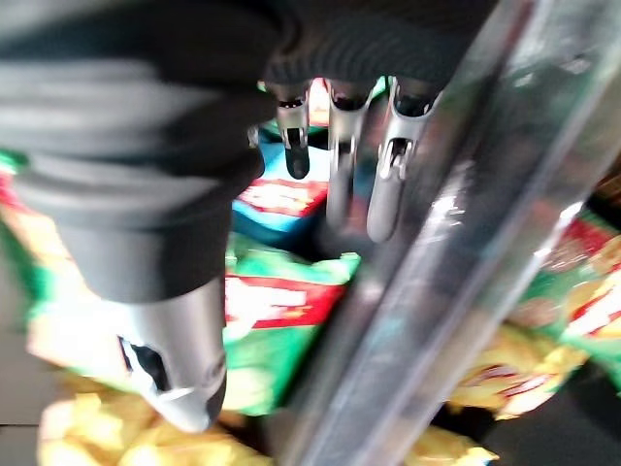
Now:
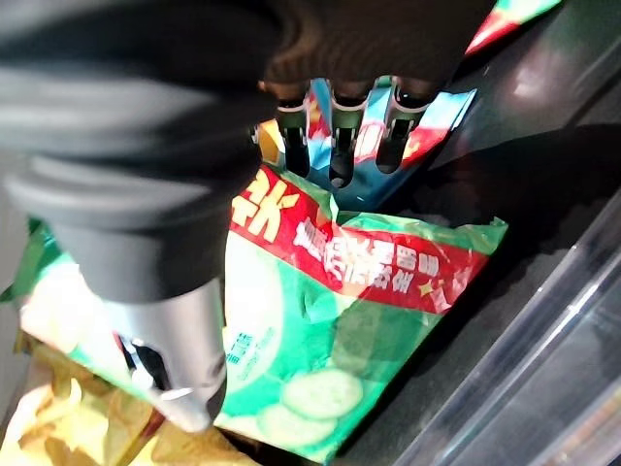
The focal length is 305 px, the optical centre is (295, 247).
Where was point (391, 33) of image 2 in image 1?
on the gripper
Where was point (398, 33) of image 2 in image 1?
on the gripper
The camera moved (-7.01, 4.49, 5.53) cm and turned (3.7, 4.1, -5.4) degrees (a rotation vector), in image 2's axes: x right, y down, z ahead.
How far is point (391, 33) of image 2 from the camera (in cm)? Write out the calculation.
Same point in image 1: it moves with the camera, so can't triangulate
Depth: about 6.7 cm
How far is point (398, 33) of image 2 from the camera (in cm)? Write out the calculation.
Same point in image 1: it moves with the camera, so can't triangulate
Depth: about 6.8 cm
